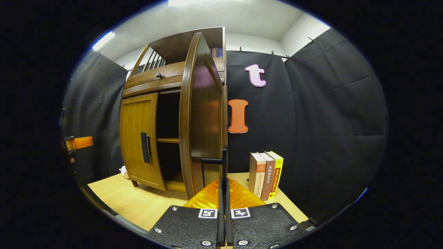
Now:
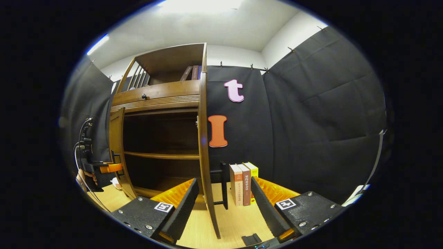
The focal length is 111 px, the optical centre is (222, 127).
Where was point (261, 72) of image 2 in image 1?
[283, 59]
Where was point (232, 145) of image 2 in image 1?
[253, 132]
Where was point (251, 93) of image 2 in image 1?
[273, 79]
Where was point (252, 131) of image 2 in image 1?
[274, 119]
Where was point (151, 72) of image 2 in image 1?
[167, 57]
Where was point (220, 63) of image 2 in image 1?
[240, 49]
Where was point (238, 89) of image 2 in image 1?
[260, 74]
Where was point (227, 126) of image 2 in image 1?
[248, 111]
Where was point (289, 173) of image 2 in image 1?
[309, 167]
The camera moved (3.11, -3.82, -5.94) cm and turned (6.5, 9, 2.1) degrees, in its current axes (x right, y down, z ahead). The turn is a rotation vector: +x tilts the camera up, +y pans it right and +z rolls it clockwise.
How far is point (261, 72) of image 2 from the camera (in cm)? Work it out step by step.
In image 1: (283, 59)
Lens distortion: too large to triangulate
Depth ≈ 126.3 cm
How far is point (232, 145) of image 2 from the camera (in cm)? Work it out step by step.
In image 1: (253, 132)
Lens distortion: small
Corrected for the turn = (253, 132) rotated by (-6.5, -9, -2.1) degrees = (235, 144)
Disparity in x = 235 − 232 = 3 px, too small to triangulate
Depth ≈ 102.8 cm
